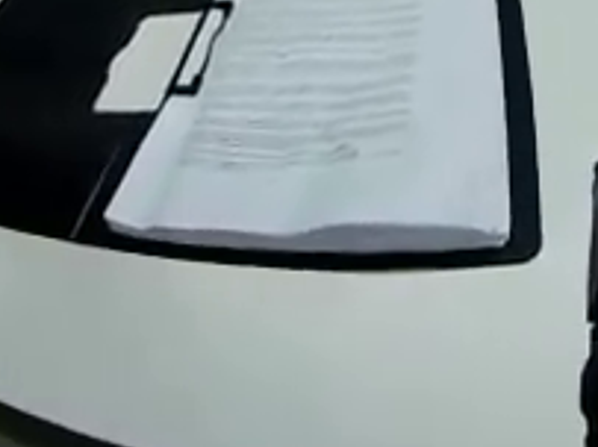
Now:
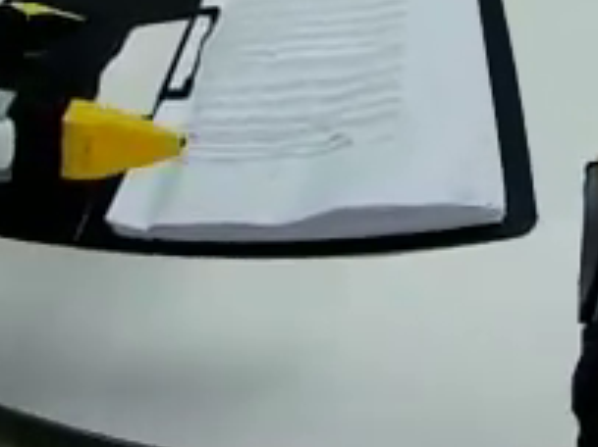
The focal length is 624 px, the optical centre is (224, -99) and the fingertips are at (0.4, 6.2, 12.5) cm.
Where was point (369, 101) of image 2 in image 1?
[377, 111]
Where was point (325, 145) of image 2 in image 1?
[330, 155]
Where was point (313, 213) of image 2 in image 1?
[315, 225]
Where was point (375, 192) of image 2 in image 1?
[378, 208]
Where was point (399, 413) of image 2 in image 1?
[390, 434]
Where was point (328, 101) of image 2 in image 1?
[335, 108]
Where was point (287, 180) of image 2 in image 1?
[289, 189]
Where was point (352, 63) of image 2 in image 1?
[362, 69]
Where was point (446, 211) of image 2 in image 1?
[449, 232]
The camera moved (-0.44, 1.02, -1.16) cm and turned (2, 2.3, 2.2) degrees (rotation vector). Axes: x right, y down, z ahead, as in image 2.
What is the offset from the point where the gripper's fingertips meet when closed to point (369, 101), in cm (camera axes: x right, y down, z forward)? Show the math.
Match in image 1: (377, 111)
Lens distortion: large, but it mostly cancels out here
Corrected for the turn = (377, 111) rotated by (-2, -2.3, -2.2) degrees = (361, 128)
Parallax in y = 128 - 101 = 27 px
Pixels from centre = 128 - (-99) = 227 px
Depth = (focal length * move down - pixels from centre * move ahead) / parallax = (624 * 1.02 - 227 * (-1.16)) / 27 = (636.48 - (-263.32)) / 27 = 899.8 / 27 = 33.3 cm
Right of the camera: about 8.2 cm
Down from the camera: about 11.4 cm
Offset = (right, down, depth) - fingertips = (8.2, 11.4, 33.3) - (0.4, 6.2, 12.5) = (7.8, 5.2, 20.8) cm
If I closed now, would that point be between the fingertips? no
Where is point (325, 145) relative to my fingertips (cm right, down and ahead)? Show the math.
Match in image 1: (330, 155)
Lens distortion: large, but it mostly cancels out here
Corrected for the turn = (330, 155) rotated by (-2, -2.3, -2.2) degrees = (316, 175)
Parallax in y = 175 - 145 = 30 px
Pixels from centre = 175 - (-99) = 274 px
Depth = (focal length * move down - pixels from centre * move ahead) / parallax = (624 * 1.02 - 274 * (-1.16)) / 30 = (636.48 - (-317.84)) / 30 = 954.32 / 30 = 31.8 cm
Right of the camera: about 5.5 cm
Down from the camera: about 13.3 cm
Offset = (right, down, depth) - fingertips = (5.5, 13.3, 31.8) - (0.4, 6.2, 12.5) = (5.1, 7.1, 19.3) cm
If I closed now, would that point be between the fingertips? no
